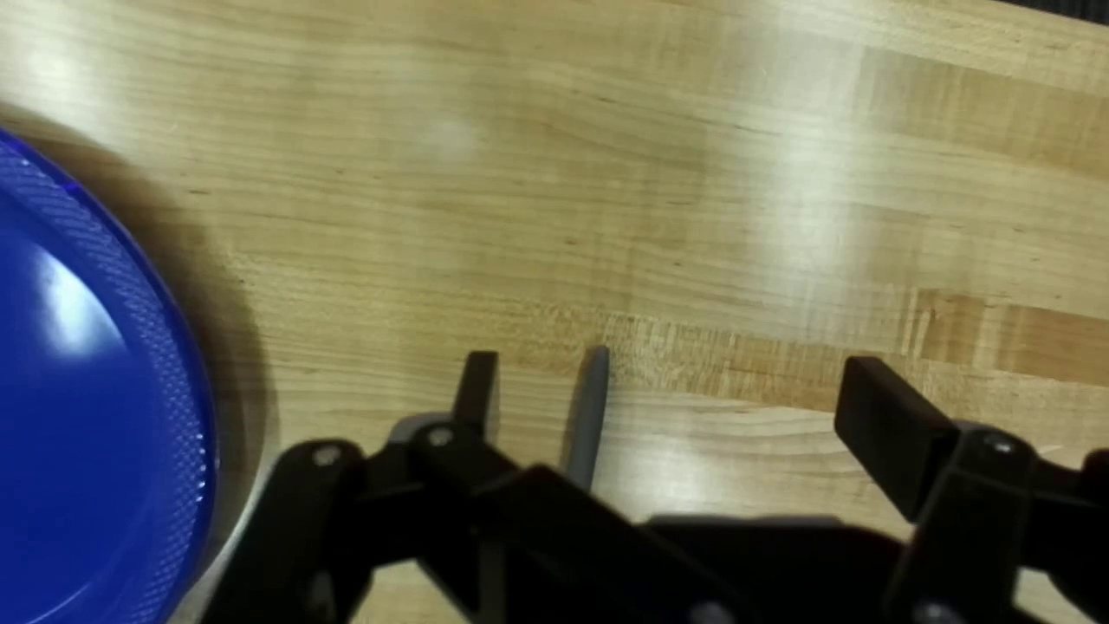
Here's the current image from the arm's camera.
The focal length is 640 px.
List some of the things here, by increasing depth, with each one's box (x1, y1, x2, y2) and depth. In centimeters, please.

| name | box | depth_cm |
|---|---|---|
| blue plastic plate | [0, 131, 216, 624] | 22.3 |
| dark gray pen | [566, 346, 610, 491] | 23.4 |

